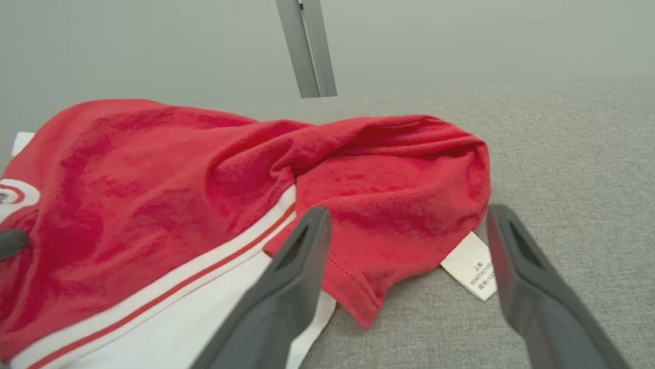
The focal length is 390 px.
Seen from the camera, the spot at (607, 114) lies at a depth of 0.321 meters.
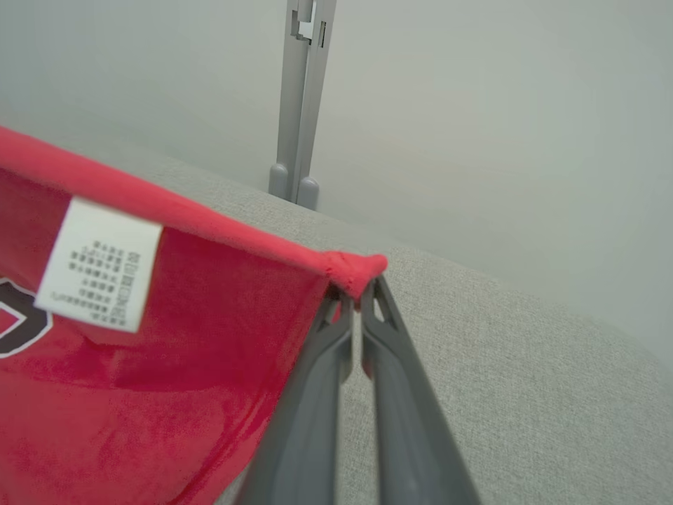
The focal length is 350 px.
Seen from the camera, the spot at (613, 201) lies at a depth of 0.534 meters.
